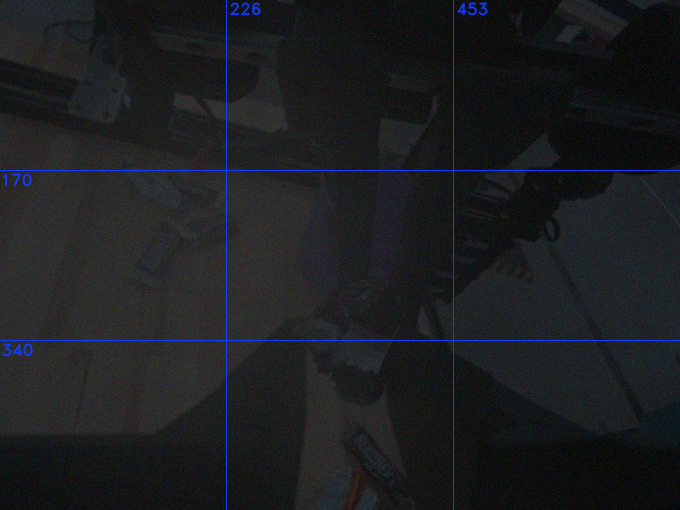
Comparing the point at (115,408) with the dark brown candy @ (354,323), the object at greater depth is the point at (115,408).
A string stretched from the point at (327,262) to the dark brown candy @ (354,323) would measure 0.379 meters.
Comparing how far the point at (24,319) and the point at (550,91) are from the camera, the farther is the point at (24,319).
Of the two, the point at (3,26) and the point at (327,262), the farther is the point at (3,26).
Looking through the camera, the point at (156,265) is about 0.432 meters away.
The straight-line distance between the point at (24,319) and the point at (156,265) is 0.120 meters.
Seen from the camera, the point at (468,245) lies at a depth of 0.767 meters.
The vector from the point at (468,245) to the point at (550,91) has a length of 0.668 meters.
